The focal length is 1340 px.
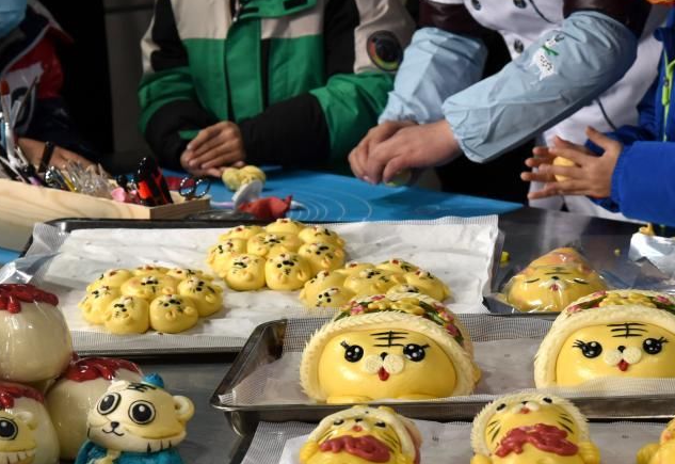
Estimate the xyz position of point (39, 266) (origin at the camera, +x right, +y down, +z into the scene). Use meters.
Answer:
(-0.42, 0.05, 1.92)

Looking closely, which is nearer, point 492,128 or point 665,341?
point 665,341

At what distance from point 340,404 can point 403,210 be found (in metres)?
1.12

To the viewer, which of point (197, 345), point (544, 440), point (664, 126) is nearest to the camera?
point (544, 440)

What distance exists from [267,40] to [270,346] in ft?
5.41

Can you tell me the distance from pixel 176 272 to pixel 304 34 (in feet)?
4.37

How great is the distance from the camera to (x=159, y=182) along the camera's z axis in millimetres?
2226

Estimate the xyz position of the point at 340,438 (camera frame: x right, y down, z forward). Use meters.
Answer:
(0.00, 0.17, 1.10)

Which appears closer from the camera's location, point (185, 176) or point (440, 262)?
point (440, 262)

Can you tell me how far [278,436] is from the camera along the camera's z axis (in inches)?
49.0

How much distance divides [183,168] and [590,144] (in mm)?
876

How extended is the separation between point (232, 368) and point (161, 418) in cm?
17

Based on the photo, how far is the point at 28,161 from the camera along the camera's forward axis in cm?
234

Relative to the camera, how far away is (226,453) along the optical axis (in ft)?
4.30

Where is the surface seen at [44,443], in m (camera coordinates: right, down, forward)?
(-0.26, 0.19, 1.22)

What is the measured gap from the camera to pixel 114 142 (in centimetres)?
433

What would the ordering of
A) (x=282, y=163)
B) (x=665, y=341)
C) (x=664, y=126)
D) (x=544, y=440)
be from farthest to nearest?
(x=282, y=163), (x=664, y=126), (x=665, y=341), (x=544, y=440)

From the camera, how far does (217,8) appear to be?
9.92 feet

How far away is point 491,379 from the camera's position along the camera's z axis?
1.42m

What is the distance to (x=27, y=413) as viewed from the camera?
3.93 ft

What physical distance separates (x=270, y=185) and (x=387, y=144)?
0.95 feet

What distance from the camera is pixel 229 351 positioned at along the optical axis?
1.60 m

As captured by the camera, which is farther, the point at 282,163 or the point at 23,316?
the point at 282,163
